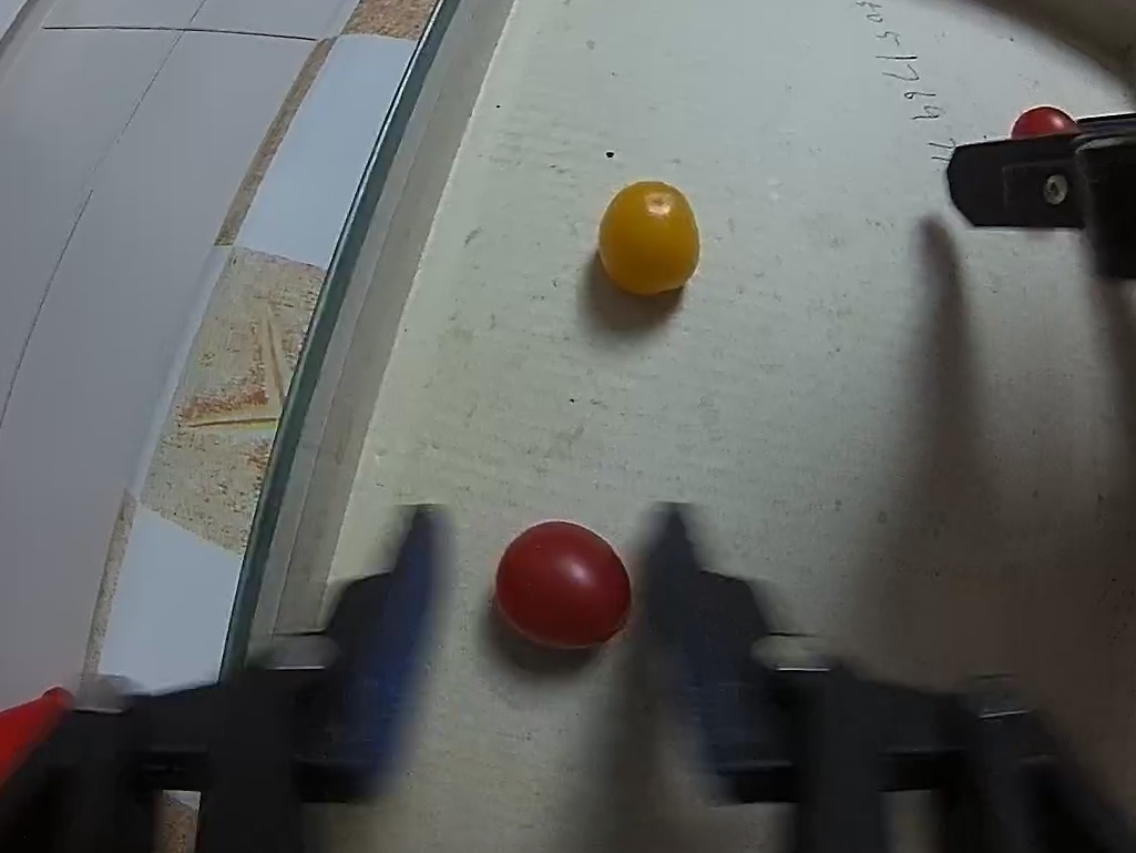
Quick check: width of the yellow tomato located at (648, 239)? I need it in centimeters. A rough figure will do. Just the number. 2
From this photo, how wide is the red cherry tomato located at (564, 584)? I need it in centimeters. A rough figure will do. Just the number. 2
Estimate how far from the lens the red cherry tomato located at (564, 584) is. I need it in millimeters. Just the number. 108
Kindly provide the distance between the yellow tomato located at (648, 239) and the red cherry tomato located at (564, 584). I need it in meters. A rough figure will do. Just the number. 0.06
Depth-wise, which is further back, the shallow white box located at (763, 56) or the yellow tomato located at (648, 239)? shallow white box
